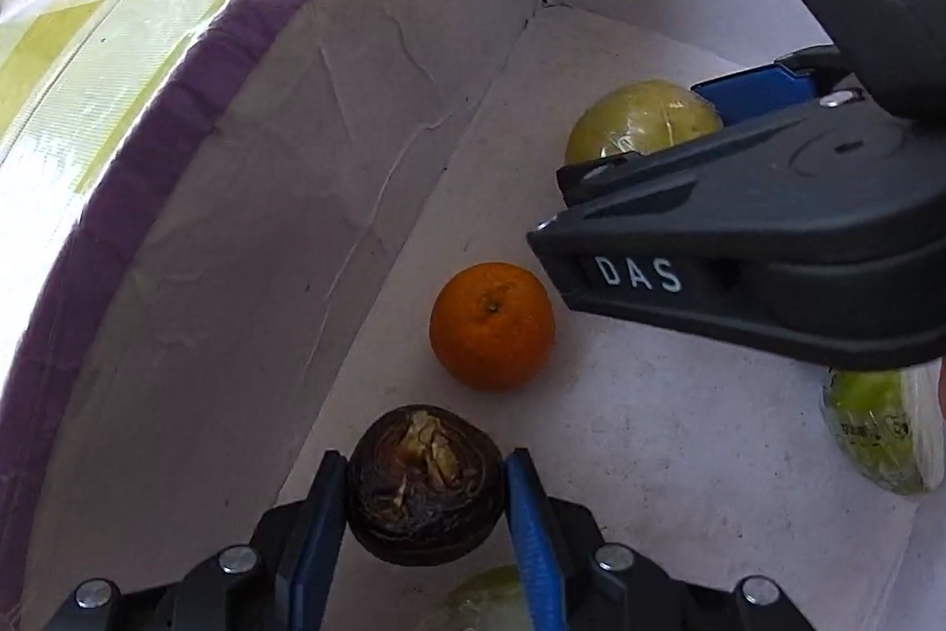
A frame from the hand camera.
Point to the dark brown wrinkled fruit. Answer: (425, 495)
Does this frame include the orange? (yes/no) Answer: yes
